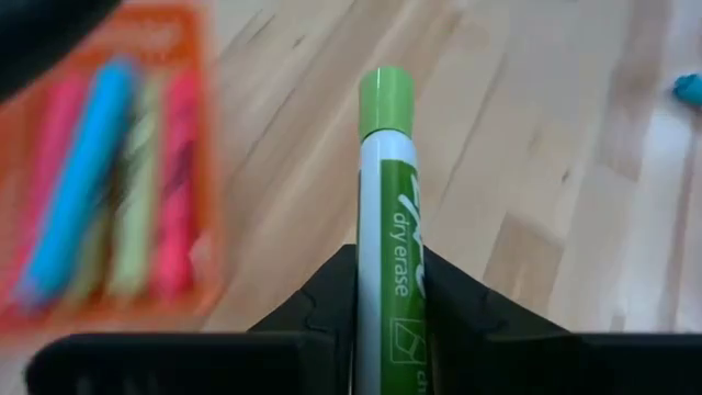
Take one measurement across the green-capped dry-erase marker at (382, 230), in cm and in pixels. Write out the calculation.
Physical size ≈ 1.5 cm
Opposite edges: (357, 230), (419, 230)
Size in the image = 419 - 357 = 62 px
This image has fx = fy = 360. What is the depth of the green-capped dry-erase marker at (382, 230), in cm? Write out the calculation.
Distance from the camera = focal length × physical size / size in the image = 360 × 1.5 / 62 = 8.7 cm
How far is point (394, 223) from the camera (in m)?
0.084
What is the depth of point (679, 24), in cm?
33.3
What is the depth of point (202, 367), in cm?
3.6
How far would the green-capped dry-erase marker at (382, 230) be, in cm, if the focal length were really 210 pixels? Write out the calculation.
Distance from the camera = focal length × physical size / size in the image = 210 × 1.5 / 62 = 5.1 cm
